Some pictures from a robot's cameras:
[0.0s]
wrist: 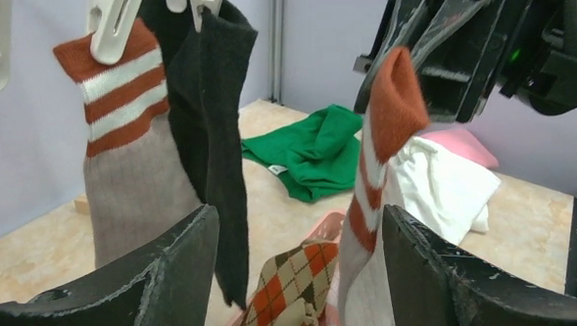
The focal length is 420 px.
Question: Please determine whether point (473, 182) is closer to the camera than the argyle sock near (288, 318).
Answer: No.

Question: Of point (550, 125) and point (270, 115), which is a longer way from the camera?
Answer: Point (270, 115).

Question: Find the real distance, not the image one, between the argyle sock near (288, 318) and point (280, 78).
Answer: Around 0.797 m, point to point.

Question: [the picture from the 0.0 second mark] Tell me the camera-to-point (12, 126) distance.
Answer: Depth: 0.608 m.

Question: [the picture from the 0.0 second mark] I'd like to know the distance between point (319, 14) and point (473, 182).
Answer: ~0.520 m

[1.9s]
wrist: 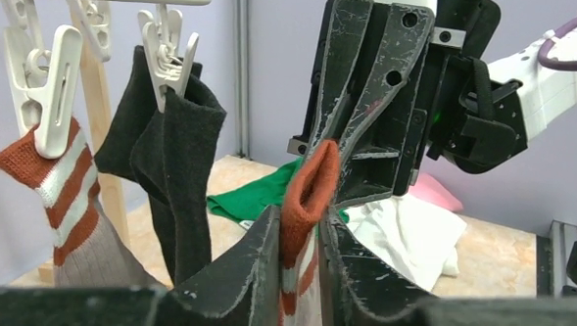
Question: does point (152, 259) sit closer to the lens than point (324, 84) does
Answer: No.

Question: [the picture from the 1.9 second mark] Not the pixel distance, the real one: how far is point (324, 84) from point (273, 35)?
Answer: 0.826 m or so.

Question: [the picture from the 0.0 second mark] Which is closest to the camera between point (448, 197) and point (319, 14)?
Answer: Point (448, 197).

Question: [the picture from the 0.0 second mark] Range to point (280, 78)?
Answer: The depth is 1.101 m.

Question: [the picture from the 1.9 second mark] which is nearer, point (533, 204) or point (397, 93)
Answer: That's point (397, 93).

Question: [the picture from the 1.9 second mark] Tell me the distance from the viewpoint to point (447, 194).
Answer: The depth is 0.880 m.

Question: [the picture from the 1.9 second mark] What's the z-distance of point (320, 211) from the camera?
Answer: I'd estimate 0.138 m.

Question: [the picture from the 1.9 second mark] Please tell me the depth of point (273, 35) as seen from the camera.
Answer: Point (273, 35) sits about 0.993 m away.

